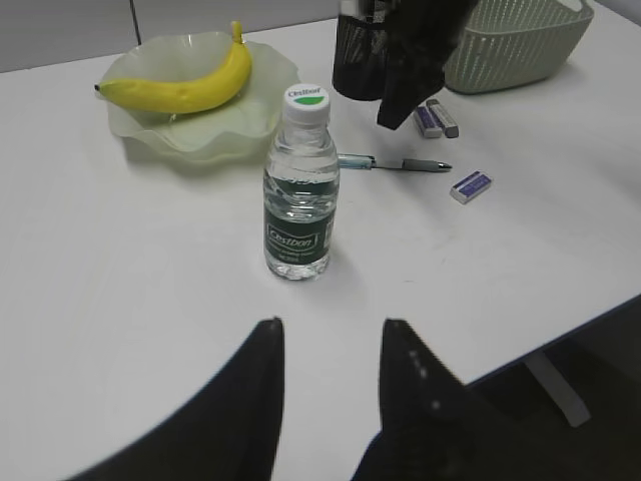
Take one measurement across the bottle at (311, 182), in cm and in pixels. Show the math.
Real size ≈ 5.5 cm
Edges: (264, 177), (338, 186)
Apparent size = √((338 − 264)² + (186 − 177)²) = 75 px
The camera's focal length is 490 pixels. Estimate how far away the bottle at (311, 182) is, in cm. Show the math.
Depth = focal length × real size / apparent size = 490 × 5.5 / 75 = 35.9 cm
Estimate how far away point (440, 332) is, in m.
0.408
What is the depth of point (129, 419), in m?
0.344
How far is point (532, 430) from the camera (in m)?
1.027
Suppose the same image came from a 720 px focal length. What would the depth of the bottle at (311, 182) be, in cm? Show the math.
Depth = focal length × real size / apparent size = 720 × 5.5 / 75 = 52.8 cm
